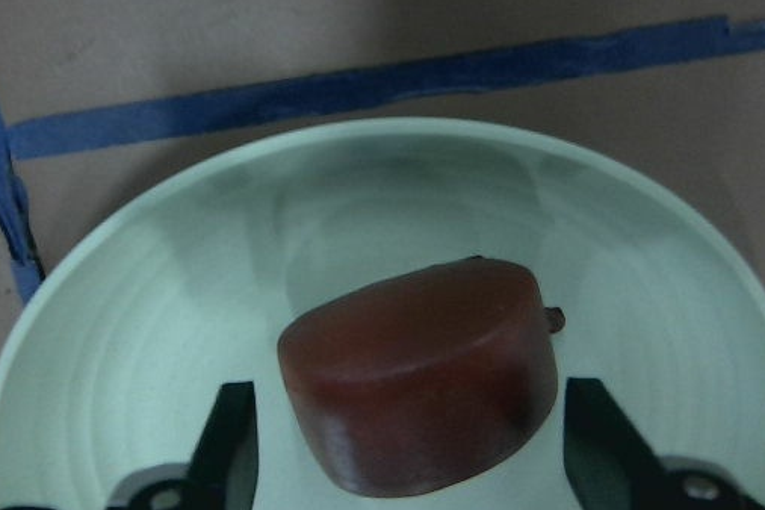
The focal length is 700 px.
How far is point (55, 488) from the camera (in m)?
0.18
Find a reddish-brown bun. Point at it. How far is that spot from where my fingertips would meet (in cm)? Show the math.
Where the fingertips would meet: at (407, 415), depth: about 16.0 cm
Reddish-brown bun: at (421, 374), depth: about 14.1 cm
Ahead = object depth - fingertip depth = 14.1 - 16.0 = -1.9 cm
Right of the fingertips: about 0.1 cm
Down from the fingertips: about -1.6 cm
Straight-line distance = sqrt(ahead^2 + right^2 + down^2) = sqrt((-1.9)^2 + 0.1^2 + (-1.6)^2) = 2.5 cm
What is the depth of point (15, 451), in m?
0.17
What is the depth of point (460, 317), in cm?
14.9
